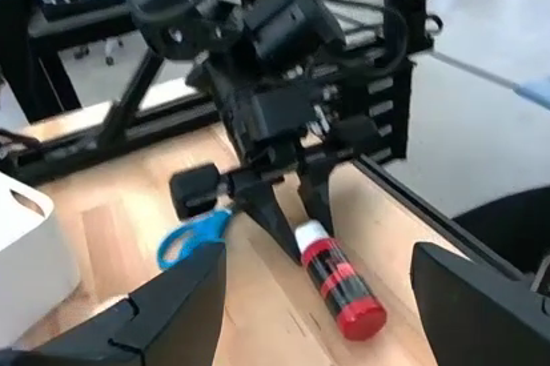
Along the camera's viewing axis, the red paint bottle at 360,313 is 283 mm out.
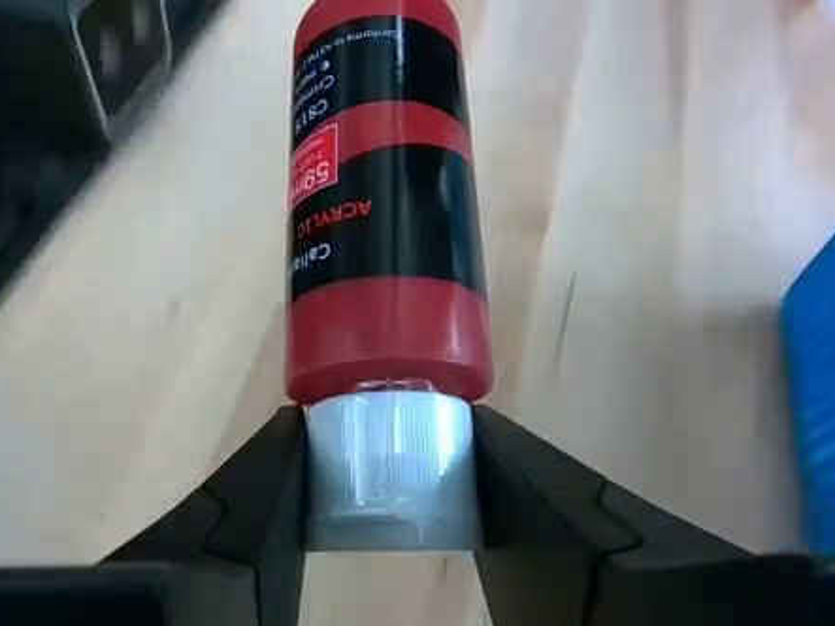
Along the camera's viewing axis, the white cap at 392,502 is 81 mm out.
